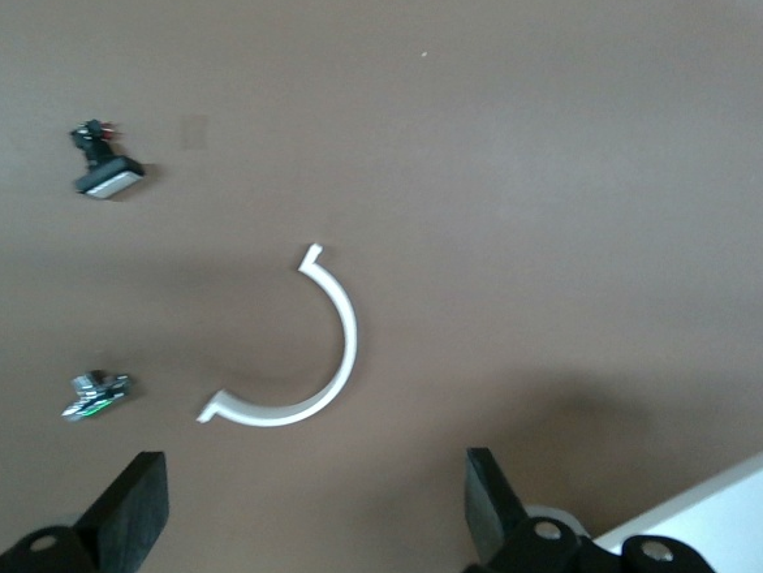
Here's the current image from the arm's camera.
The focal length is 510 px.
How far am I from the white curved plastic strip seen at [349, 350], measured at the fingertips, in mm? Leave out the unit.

299

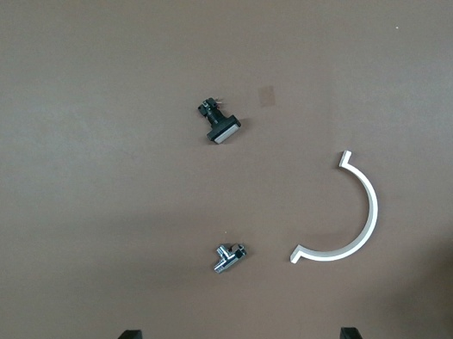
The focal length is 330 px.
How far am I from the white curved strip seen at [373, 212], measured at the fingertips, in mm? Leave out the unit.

404

